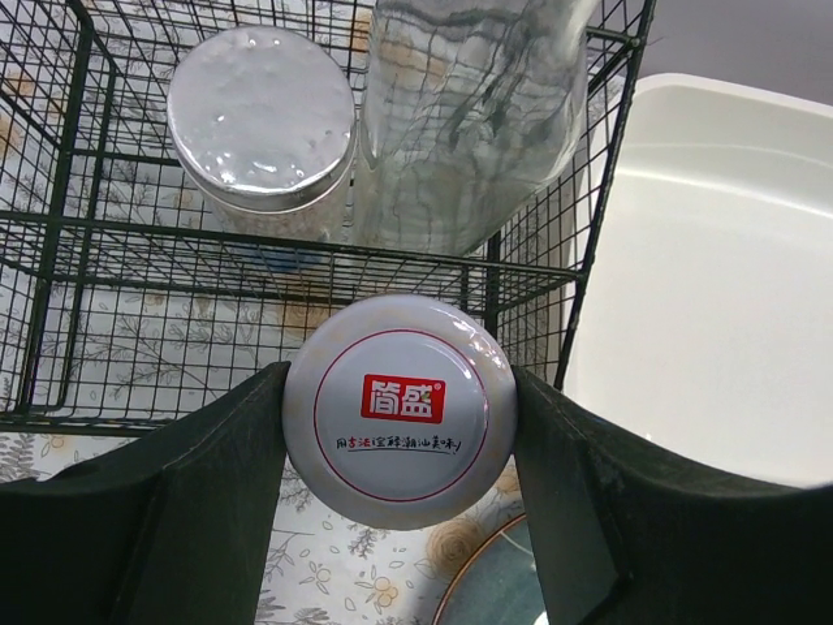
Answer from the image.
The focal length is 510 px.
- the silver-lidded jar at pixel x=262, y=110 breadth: 5.6 cm
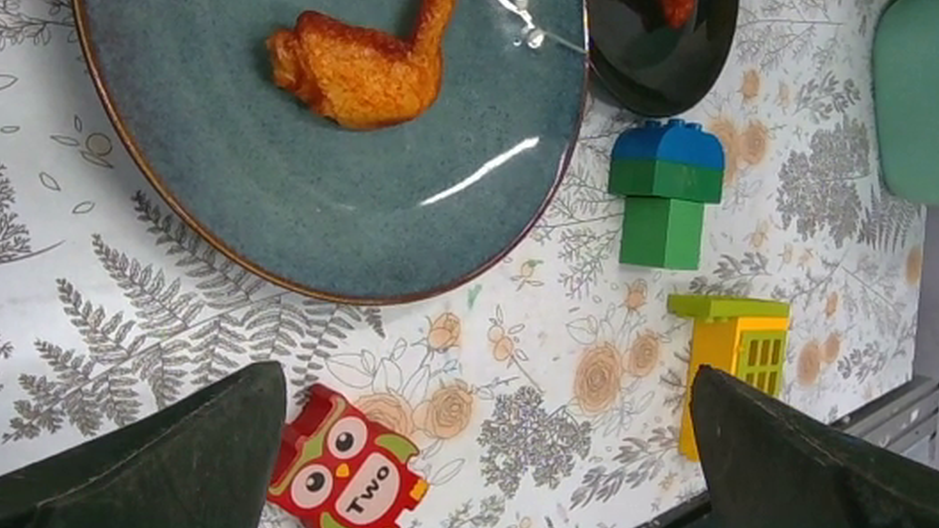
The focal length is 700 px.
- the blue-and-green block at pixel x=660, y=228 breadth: 4.2 cm
